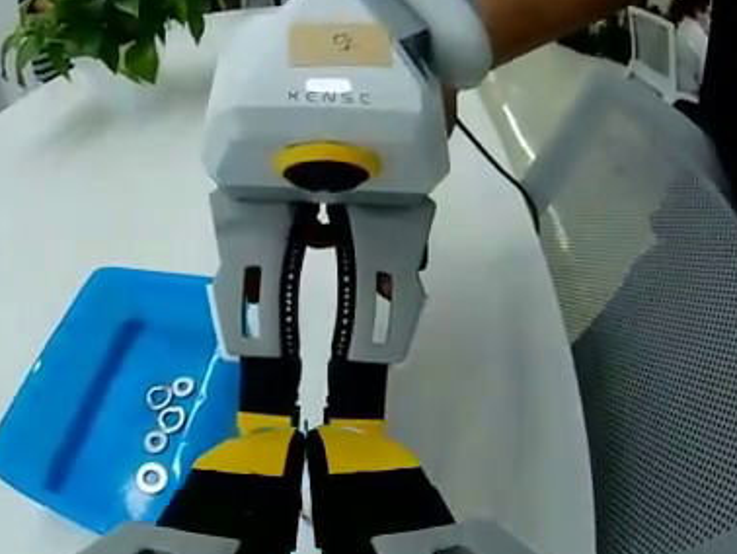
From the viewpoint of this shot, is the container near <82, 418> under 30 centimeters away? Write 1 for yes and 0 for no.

1

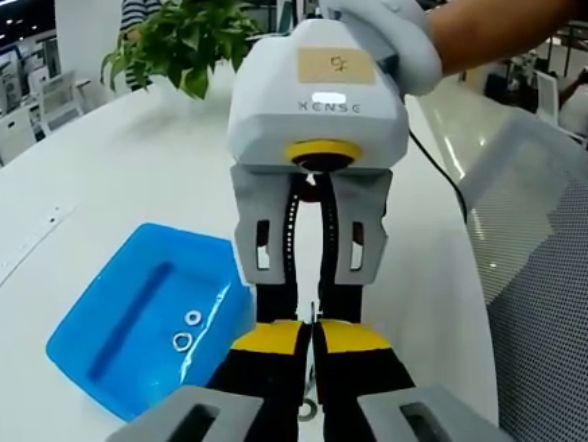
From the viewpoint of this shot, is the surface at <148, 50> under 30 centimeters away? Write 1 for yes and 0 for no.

0

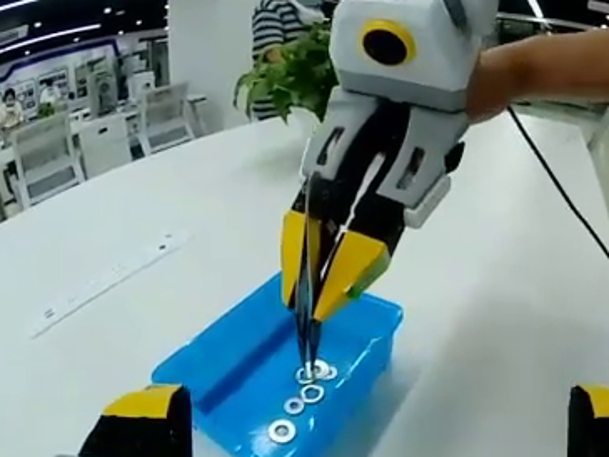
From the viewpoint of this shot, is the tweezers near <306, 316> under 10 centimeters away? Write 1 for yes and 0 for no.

0

